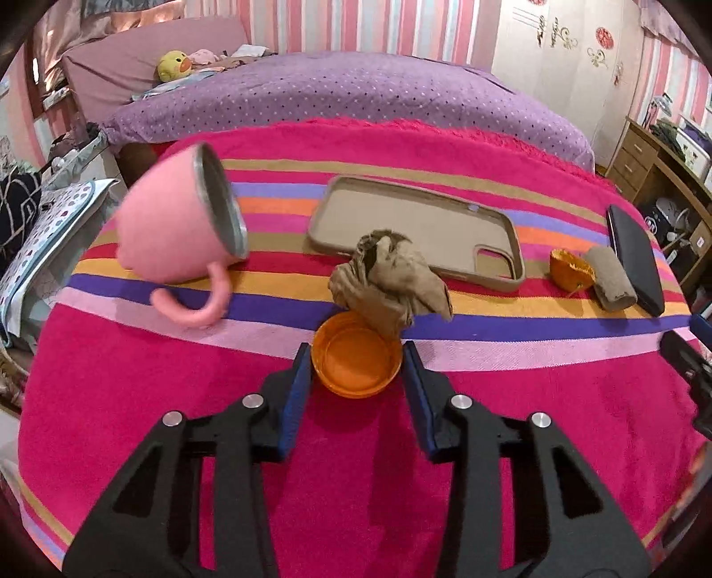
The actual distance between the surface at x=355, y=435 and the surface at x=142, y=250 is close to 14.3 cm.
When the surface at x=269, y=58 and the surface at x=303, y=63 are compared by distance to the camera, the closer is the surface at x=303, y=63.
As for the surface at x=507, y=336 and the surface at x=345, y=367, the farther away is the surface at x=507, y=336.
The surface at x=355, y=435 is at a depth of 10.9 cm.
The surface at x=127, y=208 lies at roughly 11.0 cm from the camera.
